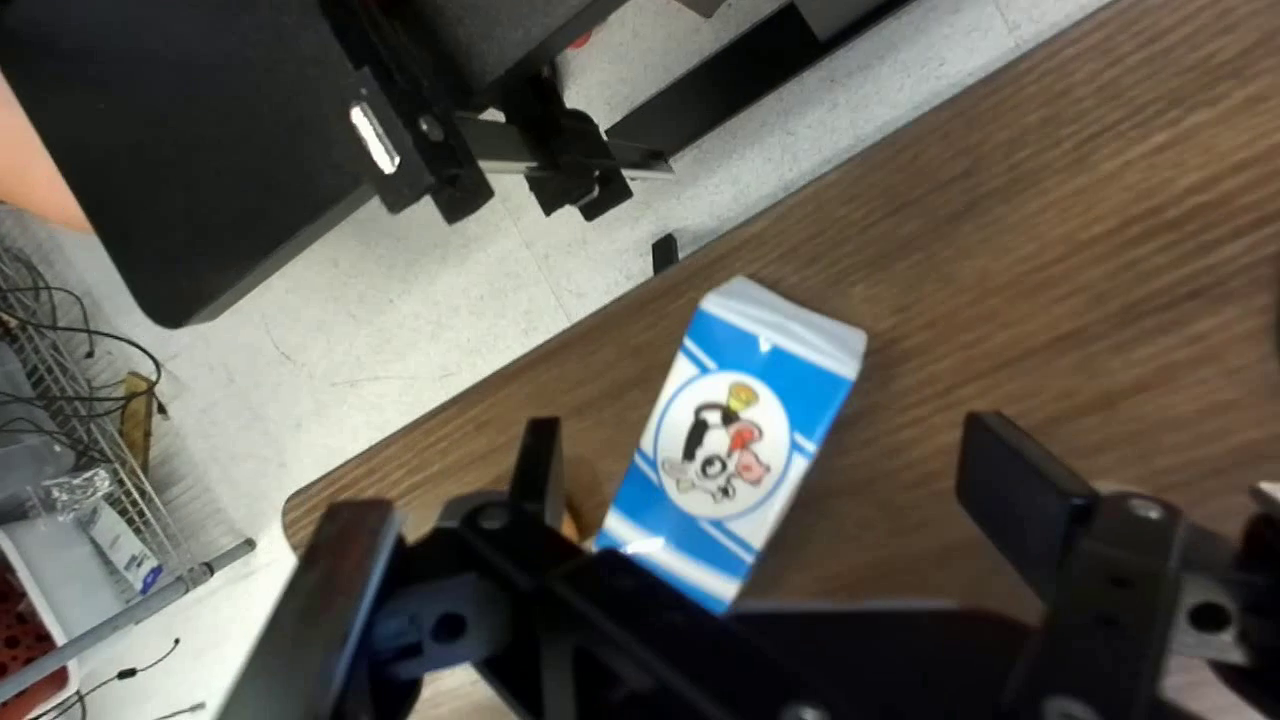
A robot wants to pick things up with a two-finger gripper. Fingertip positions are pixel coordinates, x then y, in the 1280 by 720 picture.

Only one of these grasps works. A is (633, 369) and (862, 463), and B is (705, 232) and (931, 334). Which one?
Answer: A

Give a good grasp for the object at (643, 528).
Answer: [[637, 380], [841, 483]]

